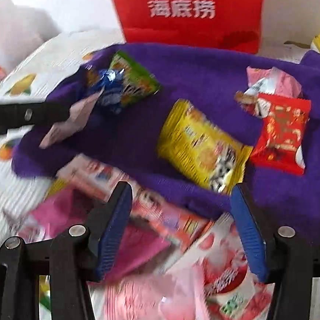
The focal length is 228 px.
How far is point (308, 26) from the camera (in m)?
0.35
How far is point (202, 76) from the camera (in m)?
0.30
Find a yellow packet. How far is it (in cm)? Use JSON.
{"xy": [202, 146], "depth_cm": 17.1}
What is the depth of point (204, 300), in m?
0.12
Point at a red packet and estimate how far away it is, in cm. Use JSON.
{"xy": [281, 132], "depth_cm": 19.3}
